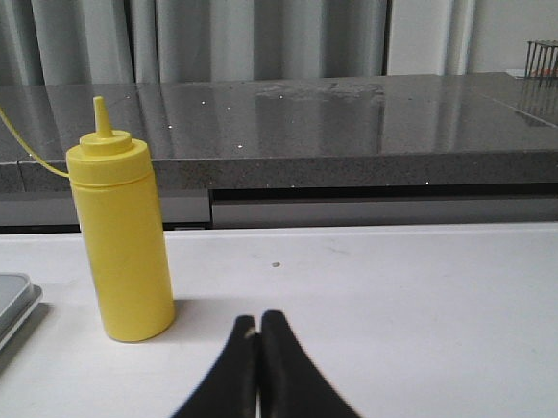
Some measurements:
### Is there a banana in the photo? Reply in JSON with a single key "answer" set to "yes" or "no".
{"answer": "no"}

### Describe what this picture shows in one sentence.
A yellow squeeze bottle with a pointed nozzle stands on a white surface in front of a raised dark, shiny slab, with a black pointed shape at the bottom edge of the view.

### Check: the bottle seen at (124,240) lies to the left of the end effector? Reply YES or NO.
YES

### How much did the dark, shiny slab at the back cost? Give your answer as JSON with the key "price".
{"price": "can't tell from the photo"}

